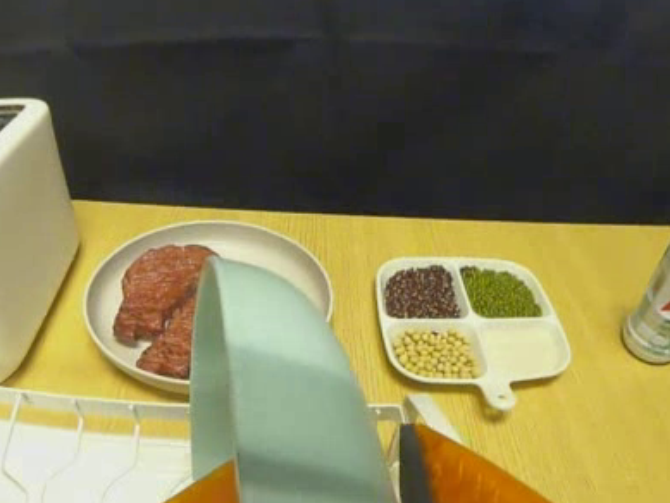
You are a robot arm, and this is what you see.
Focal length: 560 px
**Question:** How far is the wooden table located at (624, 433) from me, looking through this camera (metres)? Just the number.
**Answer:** 0.375

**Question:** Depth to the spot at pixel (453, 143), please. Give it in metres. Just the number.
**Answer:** 0.689

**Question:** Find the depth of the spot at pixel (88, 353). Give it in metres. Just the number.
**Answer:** 0.404

